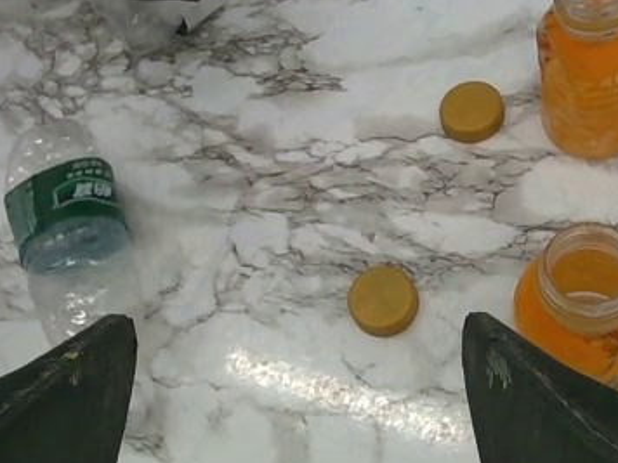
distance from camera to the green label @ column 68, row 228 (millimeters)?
433 millimeters
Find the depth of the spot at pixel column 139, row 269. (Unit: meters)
0.465 meters
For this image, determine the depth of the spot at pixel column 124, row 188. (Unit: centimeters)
50.2 centimeters
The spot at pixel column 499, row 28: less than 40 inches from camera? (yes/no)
yes
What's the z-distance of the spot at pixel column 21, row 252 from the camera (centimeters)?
44.2 centimeters
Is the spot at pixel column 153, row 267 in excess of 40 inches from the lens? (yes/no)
no
